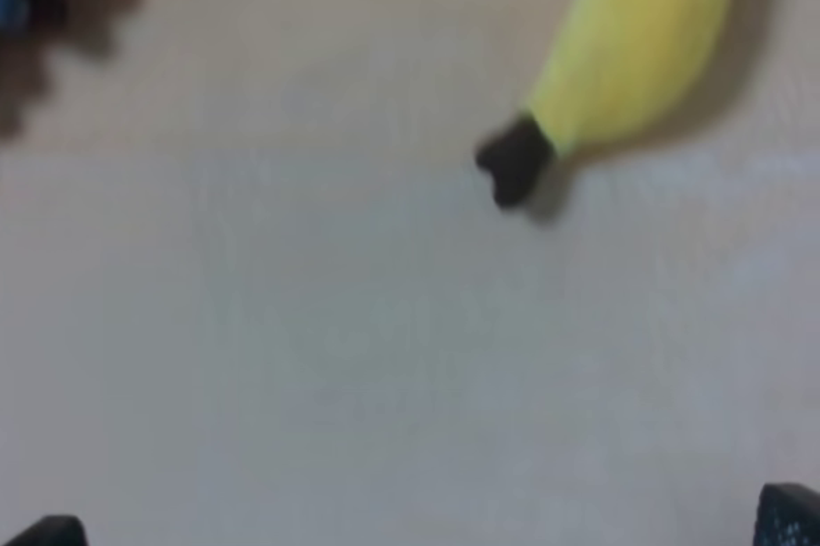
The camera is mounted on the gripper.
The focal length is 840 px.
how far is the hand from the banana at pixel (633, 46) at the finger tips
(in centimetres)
roughly 20.1 cm
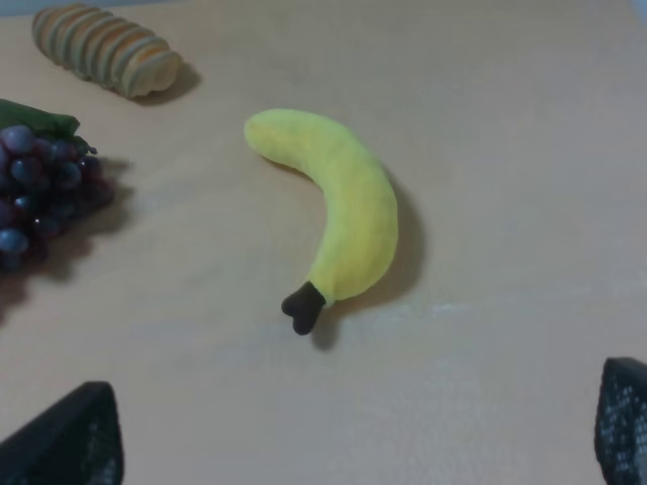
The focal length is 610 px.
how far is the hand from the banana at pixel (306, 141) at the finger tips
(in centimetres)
roughly 32.6 cm
